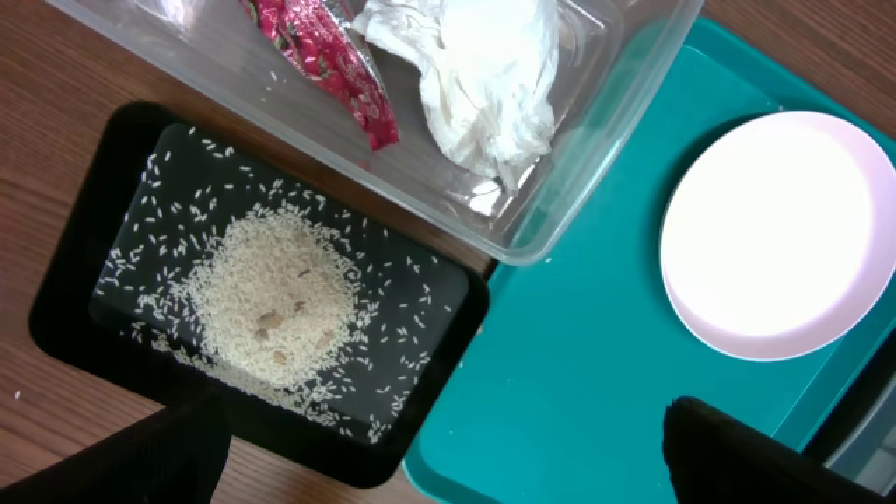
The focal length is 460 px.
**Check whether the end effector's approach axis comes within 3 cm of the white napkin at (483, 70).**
No

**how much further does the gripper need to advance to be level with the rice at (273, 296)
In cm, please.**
About 22.2 cm.

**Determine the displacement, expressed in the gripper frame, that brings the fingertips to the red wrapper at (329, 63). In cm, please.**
The red wrapper at (329, 63) is 7.6 cm left, 5.4 cm up and 23.9 cm forward.

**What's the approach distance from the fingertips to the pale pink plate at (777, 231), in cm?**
25.5 cm more.

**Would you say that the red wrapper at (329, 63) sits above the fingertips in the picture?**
Yes.

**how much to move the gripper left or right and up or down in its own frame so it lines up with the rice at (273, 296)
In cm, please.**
Aligning the claw with the rice at (273, 296) in the gripper's frame takes 13.3 cm left and 10.7 cm down.

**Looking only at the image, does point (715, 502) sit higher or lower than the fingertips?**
Point (715, 502) is lower in the image.

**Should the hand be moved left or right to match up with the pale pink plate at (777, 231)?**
Should be right.

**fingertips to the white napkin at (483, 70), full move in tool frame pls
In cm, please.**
In the end effector's own frame, reaching the white napkin at (483, 70) takes a move of 2.2 cm right, 5.0 cm up and 23.8 cm forward.

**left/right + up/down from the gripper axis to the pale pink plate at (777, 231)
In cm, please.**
To line the gripper up with the pale pink plate at (777, 231) in its own frame, it should move 25.7 cm right and 6.8 cm down.

